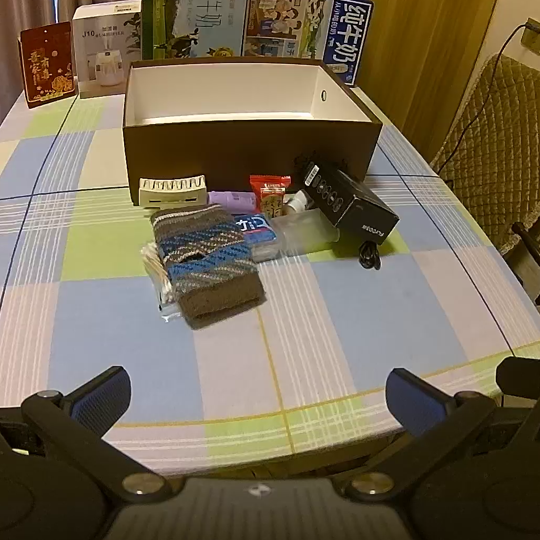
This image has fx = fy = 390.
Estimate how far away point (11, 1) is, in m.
1.060
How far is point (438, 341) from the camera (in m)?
0.404
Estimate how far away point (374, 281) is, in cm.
45.4
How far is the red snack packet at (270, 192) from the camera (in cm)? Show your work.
True span ~ 5.2 cm
Opposite edges: (270, 175), (270, 217)
Apparent span = 217 - 175 = 42 px
Distance = focal length * true span / apparent span = 390 * 5.2 / 42 = 48.3 cm
